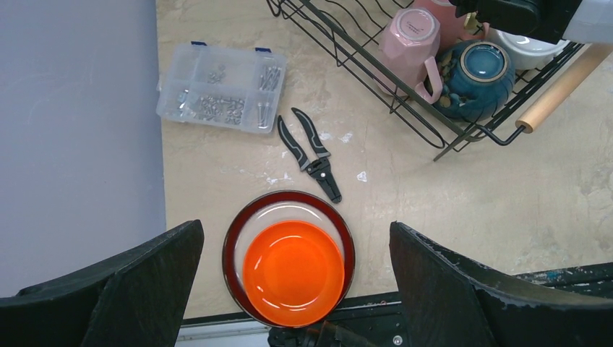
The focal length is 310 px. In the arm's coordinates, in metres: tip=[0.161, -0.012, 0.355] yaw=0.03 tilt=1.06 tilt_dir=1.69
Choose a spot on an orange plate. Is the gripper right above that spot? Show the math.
Orange plate: pixel (292, 269)
Spot straight below the gripper: (335, 237)
Gap right in the picture ≈ -0.064 m
Gap up in the picture ≈ -0.048 m
Picture right, in the arm's axes = (cos(yaw), sin(yaw)) = (cos(0.03), sin(0.03)) = (1.000, 0.030)
Picture up, in the arm's axes = (-sin(yaw), cos(yaw)) = (-0.030, 1.000)
Move = gap right × picture right + gap up × picture up = -0.064 × (1.000, 0.030) + (-0.048) × (-0.030, 1.000) = (-0.063, -0.050) m
New position = tip + move = (0.161, -0.012) + (-0.063, -0.050) = (0.098, -0.062) m
Distance to move = √((-0.063)² + (-0.050)²) = 0.080 m
Lined up (within 0.02 m)? 0.080 ≥ 0.02, so no
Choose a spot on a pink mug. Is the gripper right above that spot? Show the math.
Pink mug: pixel (409, 36)
Spot straight below the gripper: (335, 237)
Gap right in the picture ≈ 0.102 m
Gap up in the picture ≈ 0.244 m
Picture right, in the arm's axes = (cos(yaw), sin(yaw)) = (cos(0.03), sin(0.03)) = (1.000, 0.030)
Picture up, in the arm's axes = (-sin(yaw), cos(yaw)) = (-0.030, 1.000)
Move = gap right × picture right + gap up × picture up = 0.102 × (1.000, 0.030) + 0.244 × (-0.030, 1.000) = (0.095, 0.247) m
New position = tip + move = (0.161, -0.012) + (0.095, 0.247) = (0.256, 0.235) m
Distance to move = √(0.095² + 0.247²) = 0.265 m
Lined up (within 0.02 m)? 0.265 ≥ 0.02, so no
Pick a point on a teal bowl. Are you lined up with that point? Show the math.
Teal bowl: pixel (476, 64)
Spot straight below the gripper: (335, 237)
Gap right in the picture ≈ 0.197 m
Gap up in the picture ≈ 0.229 m
Picture right, in the arm's axes = (cos(yaw), sin(yaw)) = (cos(0.03), sin(0.03)) = (1.000, 0.030)
Picture up, in the arm's axes = (-sin(yaw), cos(yaw)) = (-0.030, 1.000)
Move = gap right × picture right + gap up × picture up = 0.197 × (1.000, 0.030) + 0.229 × (-0.030, 1.000) = (0.190, 0.235) m
New position = tip + move = (0.161, -0.012) + (0.190, 0.235) = (0.351, 0.223) m
Distance to move = √(0.190² + 0.235²) = 0.302 m
Lined up (within 0.02 m)? 0.302 ≥ 0.02, so no
